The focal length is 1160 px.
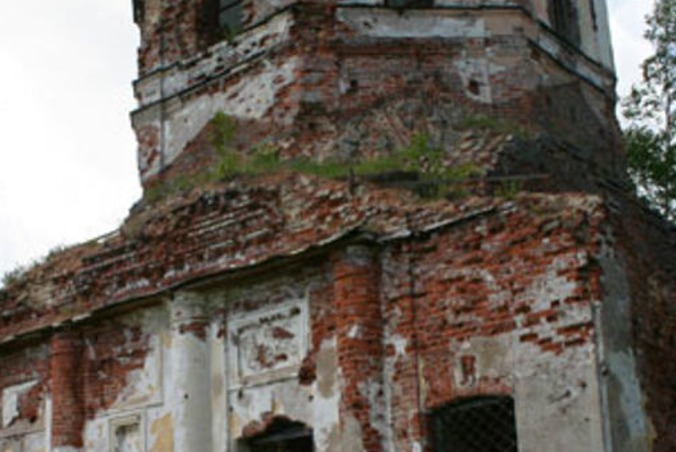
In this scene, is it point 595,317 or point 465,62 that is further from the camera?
point 465,62

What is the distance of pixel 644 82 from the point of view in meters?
21.3

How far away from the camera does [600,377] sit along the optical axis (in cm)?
942

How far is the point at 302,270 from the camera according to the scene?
37.7 feet

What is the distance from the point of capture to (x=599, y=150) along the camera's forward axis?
1553 cm

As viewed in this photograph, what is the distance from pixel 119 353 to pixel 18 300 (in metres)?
2.25

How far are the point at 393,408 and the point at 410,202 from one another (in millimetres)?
2011

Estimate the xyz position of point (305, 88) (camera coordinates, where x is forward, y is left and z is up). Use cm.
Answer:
(1396, 40, 163)

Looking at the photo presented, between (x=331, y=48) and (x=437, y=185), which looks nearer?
(x=437, y=185)

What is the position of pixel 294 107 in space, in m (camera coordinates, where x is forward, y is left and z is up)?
(13.91, 0.52, 1.40)

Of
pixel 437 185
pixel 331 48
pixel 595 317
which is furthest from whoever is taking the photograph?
pixel 331 48

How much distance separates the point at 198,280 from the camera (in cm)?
1206

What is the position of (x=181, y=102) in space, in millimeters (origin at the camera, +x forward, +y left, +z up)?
(15300, 2072, 1627)

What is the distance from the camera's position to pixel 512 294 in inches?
398

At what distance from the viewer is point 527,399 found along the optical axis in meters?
9.79

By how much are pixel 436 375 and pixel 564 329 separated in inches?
50.0

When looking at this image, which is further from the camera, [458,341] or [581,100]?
[581,100]

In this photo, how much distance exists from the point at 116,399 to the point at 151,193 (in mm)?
3233

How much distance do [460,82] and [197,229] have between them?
3.86 m

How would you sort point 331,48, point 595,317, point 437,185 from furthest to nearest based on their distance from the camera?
point 331,48
point 437,185
point 595,317

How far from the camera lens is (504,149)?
12.2 metres

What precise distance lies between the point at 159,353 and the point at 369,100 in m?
3.96

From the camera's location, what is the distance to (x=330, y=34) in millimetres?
14231
